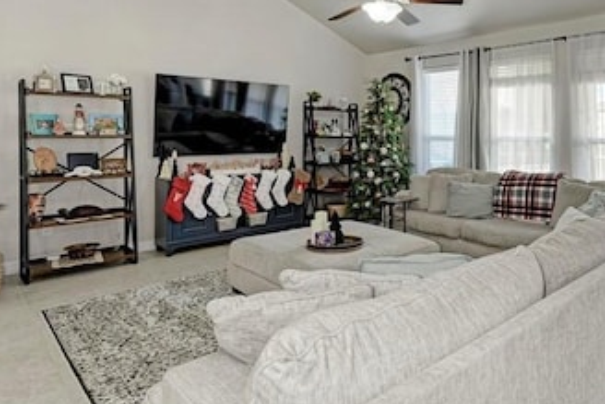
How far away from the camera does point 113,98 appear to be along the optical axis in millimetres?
5137

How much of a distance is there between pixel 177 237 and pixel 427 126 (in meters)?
3.24

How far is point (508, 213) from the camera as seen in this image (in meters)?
4.53

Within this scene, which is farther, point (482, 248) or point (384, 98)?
point (384, 98)

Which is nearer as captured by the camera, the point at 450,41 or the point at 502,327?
the point at 502,327

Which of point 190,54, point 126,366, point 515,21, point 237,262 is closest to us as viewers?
point 126,366

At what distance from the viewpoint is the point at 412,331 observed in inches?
50.8

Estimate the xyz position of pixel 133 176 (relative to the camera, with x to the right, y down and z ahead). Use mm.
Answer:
(-1548, -292, 5259)

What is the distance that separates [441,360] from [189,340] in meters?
2.41

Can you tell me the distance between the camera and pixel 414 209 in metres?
5.32

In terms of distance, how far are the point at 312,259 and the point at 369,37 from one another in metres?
4.07

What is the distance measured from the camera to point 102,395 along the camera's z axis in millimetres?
2878

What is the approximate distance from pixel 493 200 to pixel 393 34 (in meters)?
2.68

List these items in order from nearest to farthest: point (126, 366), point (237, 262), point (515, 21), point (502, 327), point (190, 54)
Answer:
point (502, 327)
point (126, 366)
point (237, 262)
point (515, 21)
point (190, 54)

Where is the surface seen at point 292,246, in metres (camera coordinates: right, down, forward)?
(-0.04, 0.30, 3.77)

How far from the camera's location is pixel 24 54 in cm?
502

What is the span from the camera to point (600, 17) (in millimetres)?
4150

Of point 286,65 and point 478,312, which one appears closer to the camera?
point 478,312

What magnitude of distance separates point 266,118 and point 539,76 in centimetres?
328

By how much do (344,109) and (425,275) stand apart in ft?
17.0

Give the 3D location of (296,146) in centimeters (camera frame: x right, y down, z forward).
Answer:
(-4, -75, 664)

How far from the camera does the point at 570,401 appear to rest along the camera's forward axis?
1.61 metres

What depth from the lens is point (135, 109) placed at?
18.4ft
